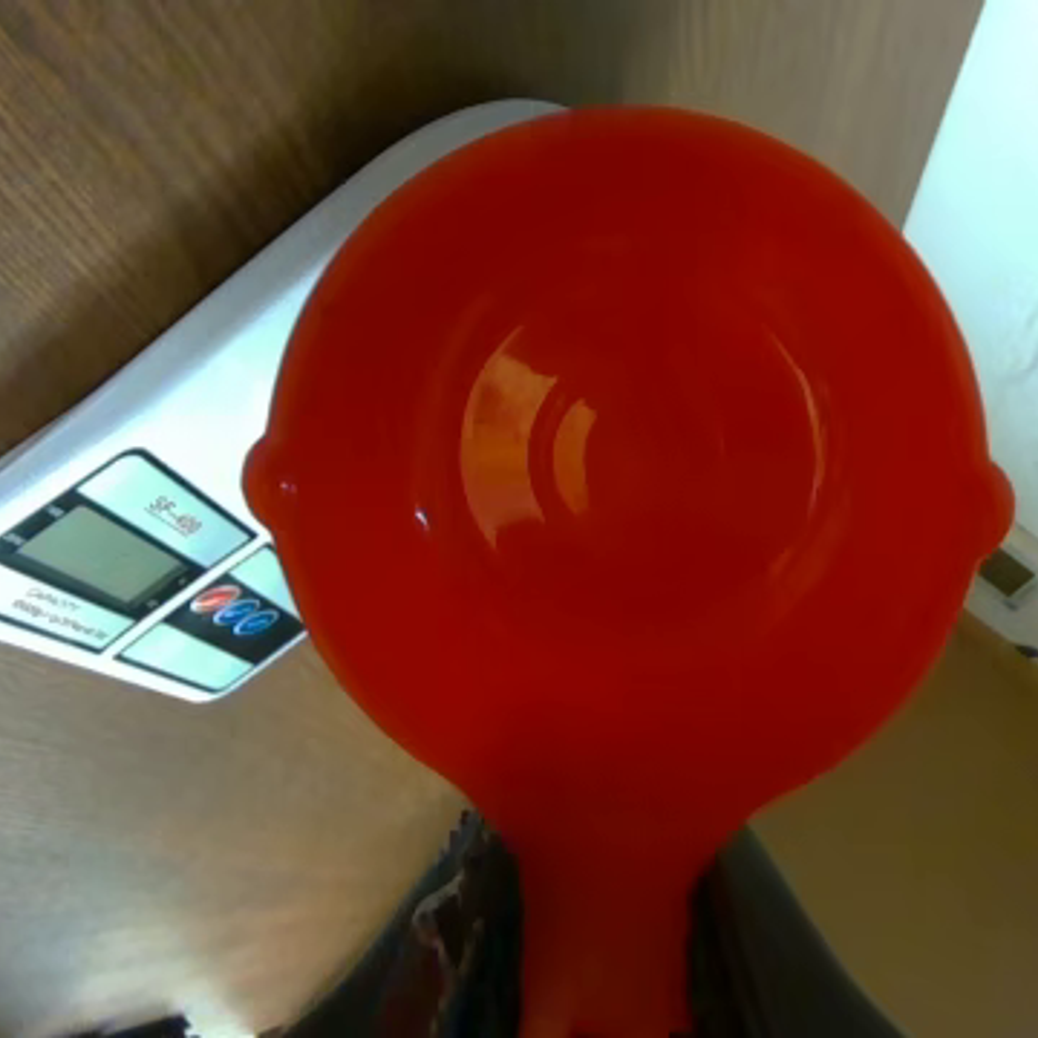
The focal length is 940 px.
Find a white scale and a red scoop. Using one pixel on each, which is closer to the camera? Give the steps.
White scale: pixel (93, 557), depth ≈ 23.5 cm
Red scoop: pixel (627, 488), depth ≈ 9.1 cm
Compare the depths: 9.1 < 23.5
Answer: red scoop
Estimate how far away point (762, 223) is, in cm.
8.6
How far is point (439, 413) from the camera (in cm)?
9.0
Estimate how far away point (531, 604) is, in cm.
9.1
